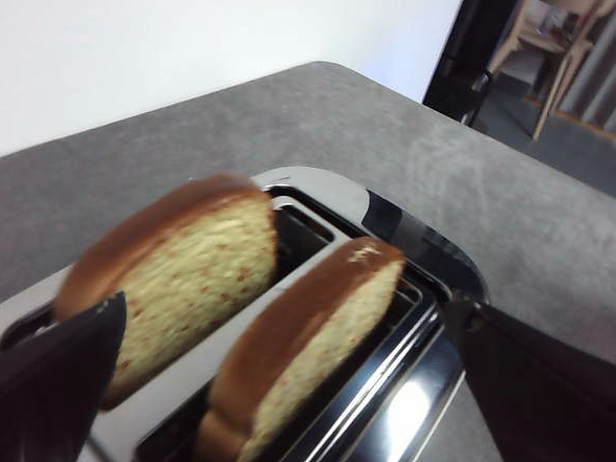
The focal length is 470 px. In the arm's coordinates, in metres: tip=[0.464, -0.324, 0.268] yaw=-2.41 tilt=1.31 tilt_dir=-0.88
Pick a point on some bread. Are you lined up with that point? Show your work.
Bread: at (314, 325)
Where the gripper would land if lowered straight down: (275, 367)
Gap right in the image: about 0.012 m
Gap up in the image: about 0.013 m
Image right, in the arm's axes = (cos(yaw), sin(yaw)) = (cos(-2.41), sin(-2.41)) = (-0.744, -0.668)
Image up, in the arm's axes = (-sin(yaw), cos(yaw)) = (0.668, -0.744)
Move = gap right * image right + gap up * image up = 0.012 * (-0.744, -0.668) + 0.013 * (0.668, -0.744) = (0.000, -0.018) m
Goal = tip + move = (0.464, -0.324) + (0.000, -0.018) = (0.464, -0.342) m
Distance to move = sqrt(0.000^2 + (-0.018)^2) = 0.018 m
Lined up (within 0.02 m)? 0.018 < 0.02, so yes
